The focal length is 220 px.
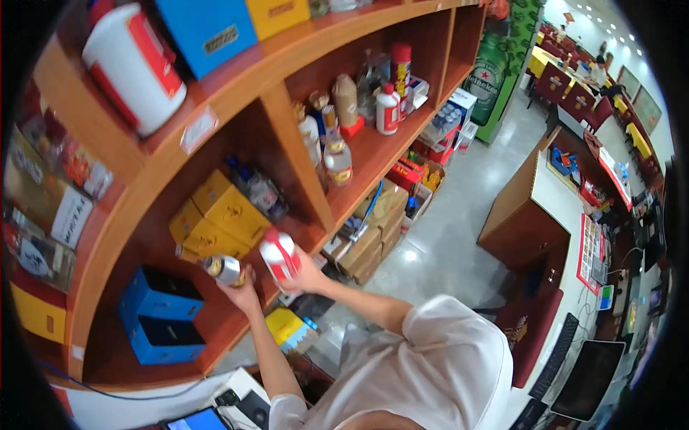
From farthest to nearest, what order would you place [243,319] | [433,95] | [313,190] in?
[433,95] → [243,319] → [313,190]

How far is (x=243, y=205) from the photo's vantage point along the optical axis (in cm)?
49.3

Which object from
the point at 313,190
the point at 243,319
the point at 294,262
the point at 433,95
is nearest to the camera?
the point at 313,190

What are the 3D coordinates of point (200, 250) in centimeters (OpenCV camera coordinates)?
(-33.8, 9.0, 44.6)

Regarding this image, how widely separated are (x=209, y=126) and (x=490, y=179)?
2.163 meters

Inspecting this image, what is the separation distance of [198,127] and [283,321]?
4.403 feet

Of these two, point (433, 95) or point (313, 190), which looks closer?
point (313, 190)

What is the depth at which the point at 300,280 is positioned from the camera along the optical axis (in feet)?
1.570

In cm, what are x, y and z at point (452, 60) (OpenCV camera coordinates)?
(59.3, -82.4, 87.7)

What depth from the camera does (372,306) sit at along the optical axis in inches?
18.11

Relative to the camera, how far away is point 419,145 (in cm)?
154.7

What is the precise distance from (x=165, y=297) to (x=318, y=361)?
4.162 ft

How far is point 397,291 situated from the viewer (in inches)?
59.41

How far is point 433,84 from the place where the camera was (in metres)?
0.679

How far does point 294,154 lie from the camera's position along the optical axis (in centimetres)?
30.5

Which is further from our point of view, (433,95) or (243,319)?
(433,95)

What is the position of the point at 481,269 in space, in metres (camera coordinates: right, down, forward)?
(1.044, 0.426, 1.391)

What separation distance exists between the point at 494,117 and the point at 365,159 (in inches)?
71.83

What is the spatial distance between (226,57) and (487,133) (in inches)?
93.87

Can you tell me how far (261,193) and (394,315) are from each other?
410 mm

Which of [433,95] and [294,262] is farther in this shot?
[433,95]

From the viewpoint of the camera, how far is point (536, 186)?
0.814 m

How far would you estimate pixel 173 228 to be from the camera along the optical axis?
40.9cm
